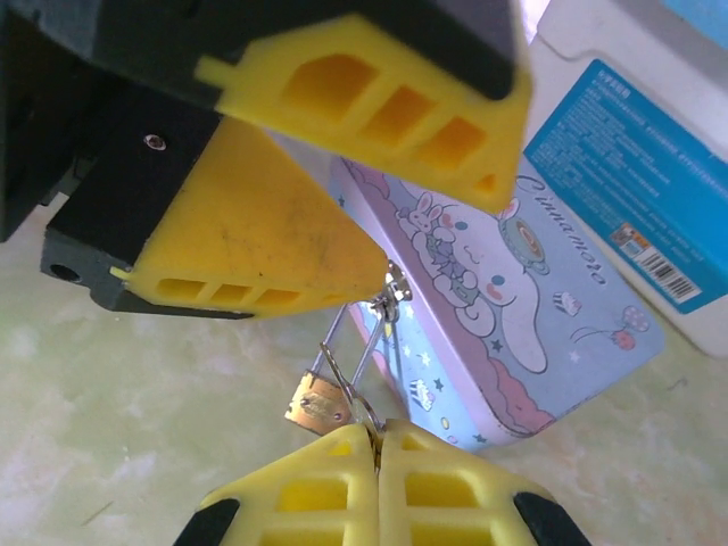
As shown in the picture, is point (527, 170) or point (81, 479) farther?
point (527, 170)

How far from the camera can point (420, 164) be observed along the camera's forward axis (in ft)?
0.226

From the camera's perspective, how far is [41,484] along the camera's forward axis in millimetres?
179

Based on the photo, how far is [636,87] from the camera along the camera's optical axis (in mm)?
295

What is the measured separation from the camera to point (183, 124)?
106 millimetres

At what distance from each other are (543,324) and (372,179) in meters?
0.112

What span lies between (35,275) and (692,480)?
407 mm

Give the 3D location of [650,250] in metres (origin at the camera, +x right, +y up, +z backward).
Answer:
(0.219, 0.018, -0.340)

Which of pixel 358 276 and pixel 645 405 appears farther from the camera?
pixel 645 405

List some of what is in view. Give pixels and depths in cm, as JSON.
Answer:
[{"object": "pastel cartoon tin", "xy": [512, 307], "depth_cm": 21.3}]

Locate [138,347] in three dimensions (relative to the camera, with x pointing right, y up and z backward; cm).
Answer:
(-11.5, -3.7, -22.0)

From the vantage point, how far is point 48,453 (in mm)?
186

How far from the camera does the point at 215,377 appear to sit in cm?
22.5

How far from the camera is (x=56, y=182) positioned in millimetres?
87

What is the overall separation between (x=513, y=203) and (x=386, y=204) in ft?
0.271

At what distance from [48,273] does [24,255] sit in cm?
17.9

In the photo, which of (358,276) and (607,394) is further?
(607,394)

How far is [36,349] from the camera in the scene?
20.5cm
